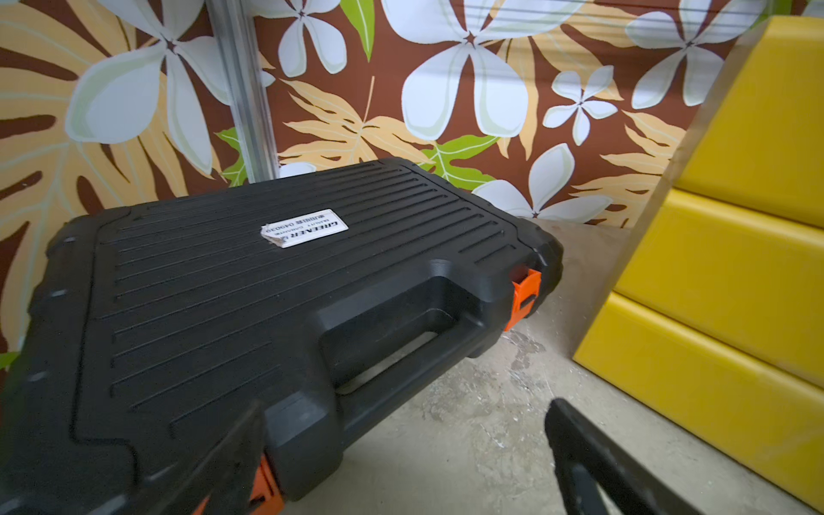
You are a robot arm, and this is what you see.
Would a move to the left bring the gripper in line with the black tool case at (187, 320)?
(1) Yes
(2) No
1
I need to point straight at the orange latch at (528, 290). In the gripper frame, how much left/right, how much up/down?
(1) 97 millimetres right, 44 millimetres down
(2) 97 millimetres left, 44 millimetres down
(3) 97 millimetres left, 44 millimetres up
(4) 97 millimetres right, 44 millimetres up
1
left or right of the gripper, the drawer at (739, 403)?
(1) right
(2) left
1
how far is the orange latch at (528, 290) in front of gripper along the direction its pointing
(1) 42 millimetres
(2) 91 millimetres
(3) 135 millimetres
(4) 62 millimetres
3
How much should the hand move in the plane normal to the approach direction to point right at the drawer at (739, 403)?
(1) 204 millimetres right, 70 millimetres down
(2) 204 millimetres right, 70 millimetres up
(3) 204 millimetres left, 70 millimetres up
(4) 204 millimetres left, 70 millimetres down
1
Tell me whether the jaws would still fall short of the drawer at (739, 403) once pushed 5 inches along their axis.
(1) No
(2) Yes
1
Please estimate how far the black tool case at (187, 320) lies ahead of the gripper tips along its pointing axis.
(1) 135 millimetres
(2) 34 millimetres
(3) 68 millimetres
3
